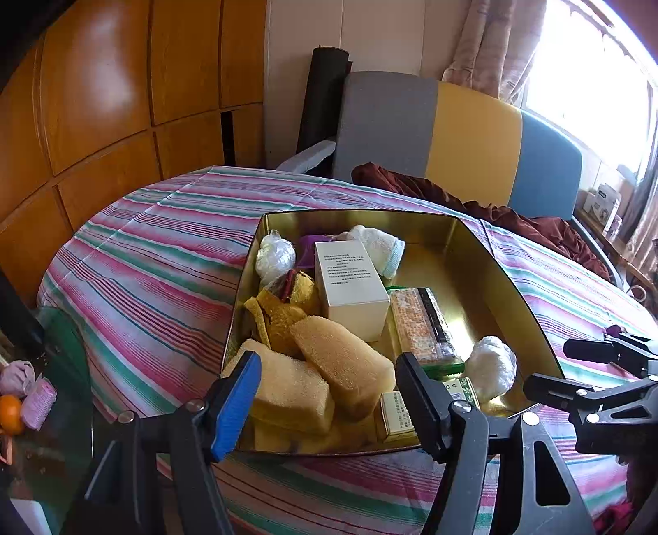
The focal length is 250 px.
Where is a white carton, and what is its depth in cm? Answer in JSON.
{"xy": [350, 284], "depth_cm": 20.7}
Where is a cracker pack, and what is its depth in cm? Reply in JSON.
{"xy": [424, 325], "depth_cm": 21.4}
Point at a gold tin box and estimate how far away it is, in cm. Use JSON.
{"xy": [485, 255], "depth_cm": 26.5}
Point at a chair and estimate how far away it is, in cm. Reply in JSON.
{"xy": [473, 136], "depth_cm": 73.3}
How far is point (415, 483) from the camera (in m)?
0.134
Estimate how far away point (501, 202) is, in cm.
81.6
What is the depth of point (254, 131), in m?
1.120
